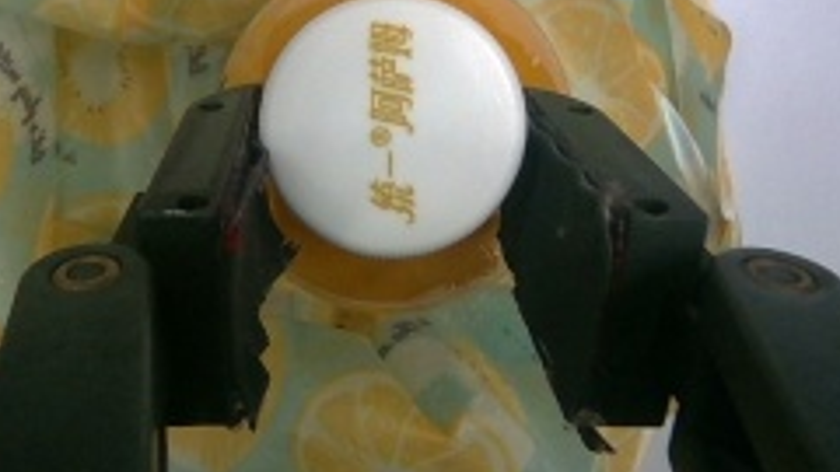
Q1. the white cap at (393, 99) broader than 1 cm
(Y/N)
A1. Y.

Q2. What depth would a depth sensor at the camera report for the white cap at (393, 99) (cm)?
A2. Maybe 9.0 cm.

